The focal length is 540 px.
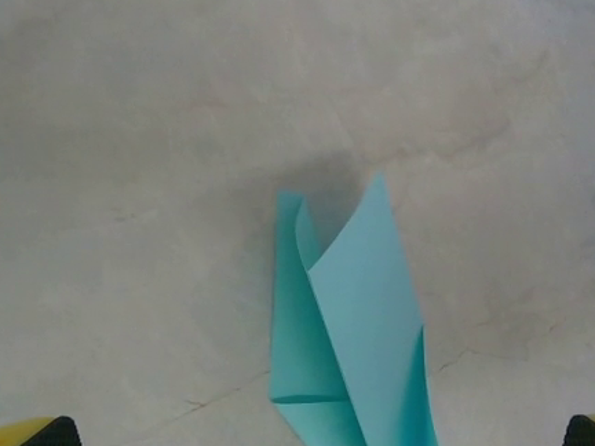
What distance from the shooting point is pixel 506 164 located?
0.369 metres

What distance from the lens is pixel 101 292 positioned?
0.200m

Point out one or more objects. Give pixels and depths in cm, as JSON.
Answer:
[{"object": "paper", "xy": [358, 376], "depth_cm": 22.2}]

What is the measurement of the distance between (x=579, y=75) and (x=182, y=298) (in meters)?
0.411

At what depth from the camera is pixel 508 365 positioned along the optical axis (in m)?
0.331

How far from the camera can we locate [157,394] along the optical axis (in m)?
0.205

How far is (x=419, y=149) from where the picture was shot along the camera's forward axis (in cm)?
31.9

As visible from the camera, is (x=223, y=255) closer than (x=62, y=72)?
No

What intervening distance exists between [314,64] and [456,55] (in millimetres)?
127

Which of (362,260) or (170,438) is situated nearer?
(170,438)

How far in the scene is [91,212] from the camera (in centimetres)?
20.4

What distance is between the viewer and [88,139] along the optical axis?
208mm

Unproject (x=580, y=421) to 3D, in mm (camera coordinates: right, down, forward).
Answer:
(46, 32, 85)

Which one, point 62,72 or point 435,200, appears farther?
point 435,200

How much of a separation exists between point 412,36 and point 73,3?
0.201 m

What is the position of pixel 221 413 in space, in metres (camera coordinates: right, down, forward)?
(-0.031, 0.077, 0.217)

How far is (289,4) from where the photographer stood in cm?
28.0

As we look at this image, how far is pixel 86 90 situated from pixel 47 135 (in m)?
0.024
